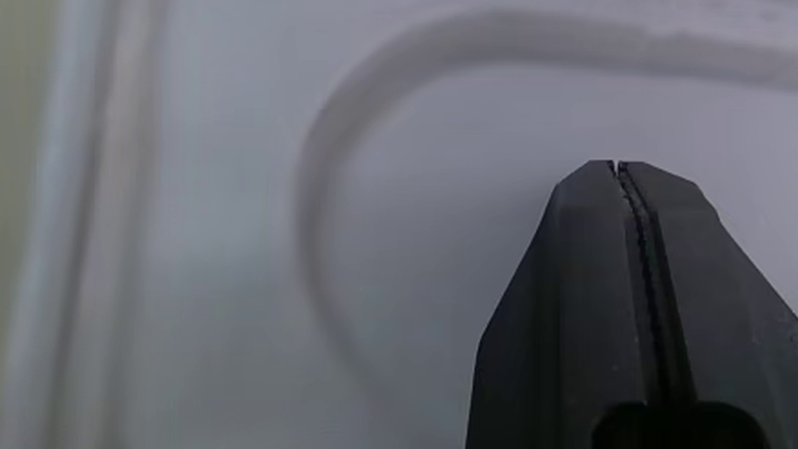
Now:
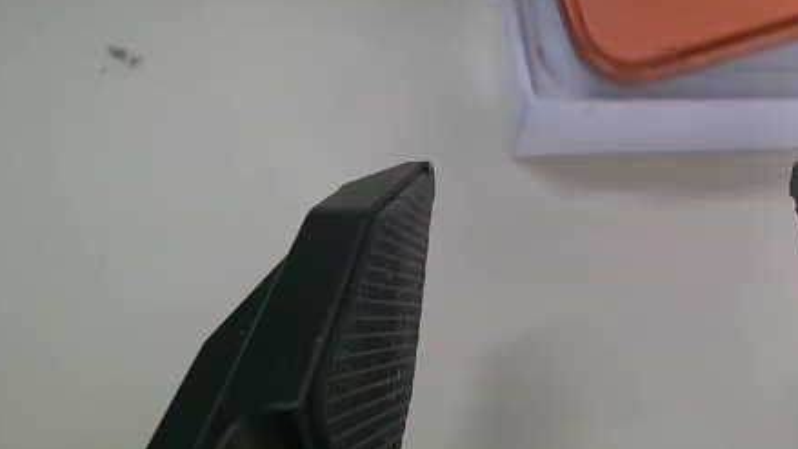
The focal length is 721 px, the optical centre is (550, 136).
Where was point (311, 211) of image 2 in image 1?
on the gripper
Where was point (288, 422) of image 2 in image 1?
on the gripper
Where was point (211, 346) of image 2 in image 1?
on the gripper
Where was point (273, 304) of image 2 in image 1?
on the gripper
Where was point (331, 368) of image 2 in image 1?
on the gripper
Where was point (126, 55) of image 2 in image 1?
out of view
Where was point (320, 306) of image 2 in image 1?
on the gripper
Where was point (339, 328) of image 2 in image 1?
on the gripper
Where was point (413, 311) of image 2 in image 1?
on the gripper
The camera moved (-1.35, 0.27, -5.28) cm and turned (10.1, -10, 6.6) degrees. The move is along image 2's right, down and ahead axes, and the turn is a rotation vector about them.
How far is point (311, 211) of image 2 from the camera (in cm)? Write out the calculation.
In image 1: it moves with the camera, so can't triangulate
Depth by eye ~ 7.7 cm
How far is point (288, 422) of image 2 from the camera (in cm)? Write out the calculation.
In image 1: it moves with the camera, so can't triangulate
Depth by eye ~ 5.8 cm
